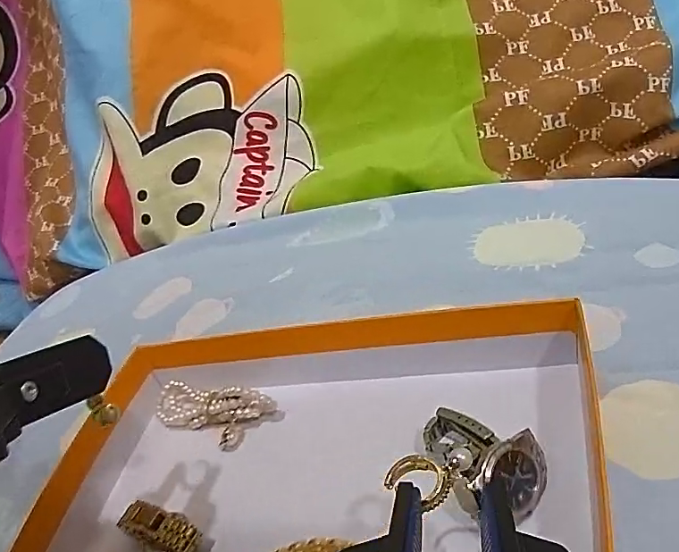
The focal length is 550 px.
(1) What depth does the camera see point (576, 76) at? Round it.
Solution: 13 inches
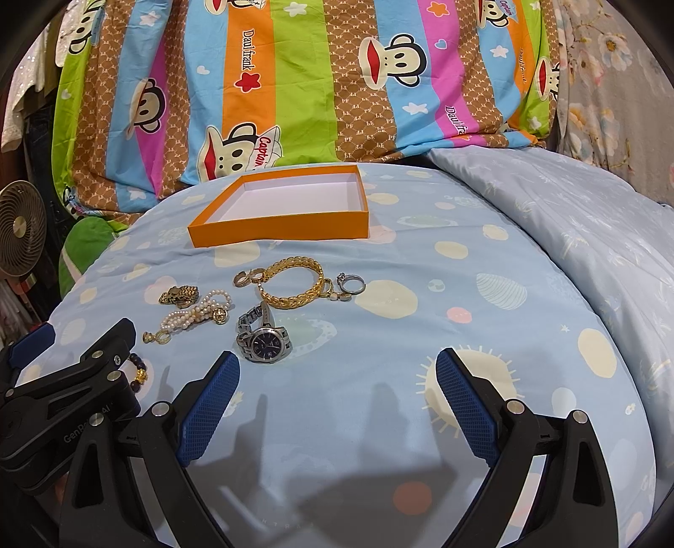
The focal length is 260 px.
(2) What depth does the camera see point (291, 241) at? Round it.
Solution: 10 inches
